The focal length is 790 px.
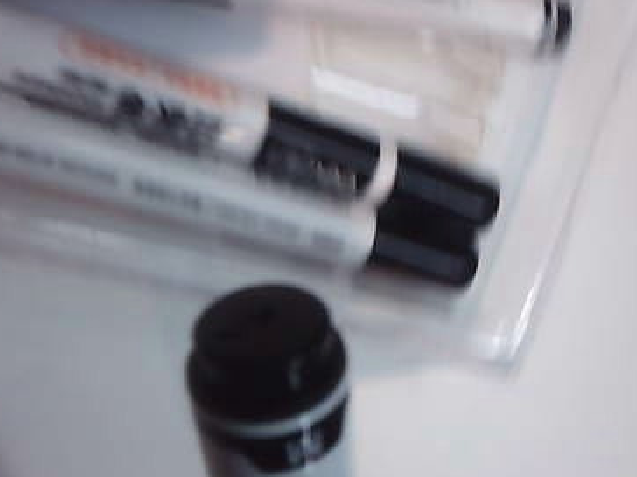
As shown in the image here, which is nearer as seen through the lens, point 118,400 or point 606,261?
point 118,400

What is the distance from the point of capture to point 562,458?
0.800 feet

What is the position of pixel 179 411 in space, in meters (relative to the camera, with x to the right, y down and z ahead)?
(-0.033, 0.041, 0.192)

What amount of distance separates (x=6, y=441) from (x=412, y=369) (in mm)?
99

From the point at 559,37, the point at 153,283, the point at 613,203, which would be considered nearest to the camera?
the point at 153,283

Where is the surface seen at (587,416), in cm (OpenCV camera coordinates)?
(8.4, 5.6, 24.3)

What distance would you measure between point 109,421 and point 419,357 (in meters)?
0.08

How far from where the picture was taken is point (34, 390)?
178 mm

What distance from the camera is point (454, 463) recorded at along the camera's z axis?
0.23 meters

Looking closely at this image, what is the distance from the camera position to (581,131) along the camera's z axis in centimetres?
21.4

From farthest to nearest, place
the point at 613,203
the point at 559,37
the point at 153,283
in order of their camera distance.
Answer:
the point at 613,203
the point at 559,37
the point at 153,283

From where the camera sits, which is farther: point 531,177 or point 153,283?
point 531,177

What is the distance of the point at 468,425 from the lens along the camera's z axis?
0.23 metres

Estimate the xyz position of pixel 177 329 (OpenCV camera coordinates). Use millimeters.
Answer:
(-32, 21, 186)

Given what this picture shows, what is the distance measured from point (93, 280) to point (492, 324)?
10.7 cm

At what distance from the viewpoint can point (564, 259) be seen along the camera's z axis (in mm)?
223

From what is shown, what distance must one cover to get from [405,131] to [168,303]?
0.227ft

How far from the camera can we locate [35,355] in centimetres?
17.6

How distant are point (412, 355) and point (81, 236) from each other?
91 millimetres

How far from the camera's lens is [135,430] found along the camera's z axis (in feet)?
0.62

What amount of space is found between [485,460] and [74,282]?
0.13 m

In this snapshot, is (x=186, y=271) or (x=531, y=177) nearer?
(x=186, y=271)

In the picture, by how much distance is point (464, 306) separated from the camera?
0.704 feet
